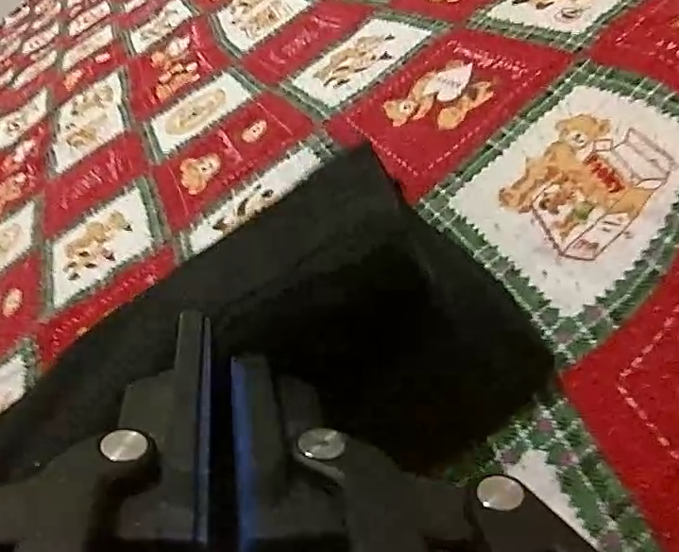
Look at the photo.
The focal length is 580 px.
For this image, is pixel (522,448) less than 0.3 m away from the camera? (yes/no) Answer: Yes.
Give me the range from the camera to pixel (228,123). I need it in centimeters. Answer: Approx. 36.5 cm.
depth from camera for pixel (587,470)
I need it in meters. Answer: Approx. 0.121 m.
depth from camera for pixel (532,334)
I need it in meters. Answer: Approx. 0.146 m.
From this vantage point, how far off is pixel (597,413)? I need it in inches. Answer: Approx. 5.1 in.
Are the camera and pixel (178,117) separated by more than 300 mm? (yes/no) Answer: Yes.
